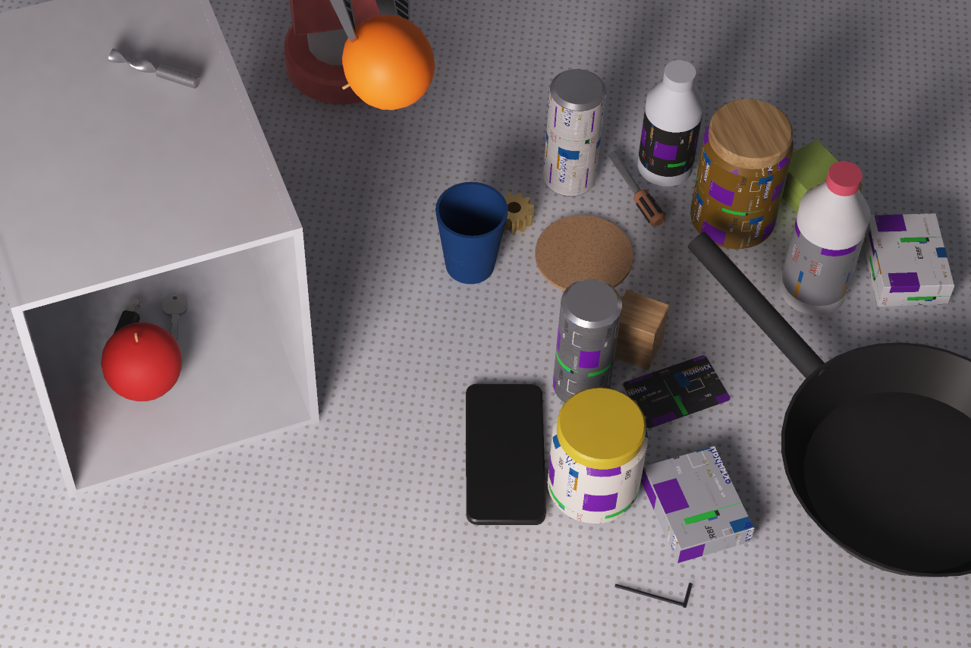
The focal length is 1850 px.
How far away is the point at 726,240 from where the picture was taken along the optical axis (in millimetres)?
1791

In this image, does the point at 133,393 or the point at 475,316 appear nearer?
the point at 133,393

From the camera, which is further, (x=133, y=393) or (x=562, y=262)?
(x=562, y=262)

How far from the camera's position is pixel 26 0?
1.98m

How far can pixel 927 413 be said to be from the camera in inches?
66.79

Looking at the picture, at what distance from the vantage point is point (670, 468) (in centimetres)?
163.0

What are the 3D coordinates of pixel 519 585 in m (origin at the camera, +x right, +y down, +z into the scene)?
(0.029, 0.224, 1.588)

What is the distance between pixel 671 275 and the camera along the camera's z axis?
5.861ft

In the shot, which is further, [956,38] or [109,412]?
[956,38]

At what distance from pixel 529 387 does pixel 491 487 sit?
112 millimetres

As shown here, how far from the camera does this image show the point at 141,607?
1567 mm

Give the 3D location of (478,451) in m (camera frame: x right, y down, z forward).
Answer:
(-0.006, 0.114, 1.655)

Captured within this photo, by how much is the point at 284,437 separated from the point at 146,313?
0.618 feet

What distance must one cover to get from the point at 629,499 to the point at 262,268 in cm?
39.8

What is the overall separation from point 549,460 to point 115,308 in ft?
1.45

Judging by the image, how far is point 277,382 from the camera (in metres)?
1.69

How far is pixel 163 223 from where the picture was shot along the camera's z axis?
1449mm

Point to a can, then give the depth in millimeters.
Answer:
[573, 132], 1757 millimeters
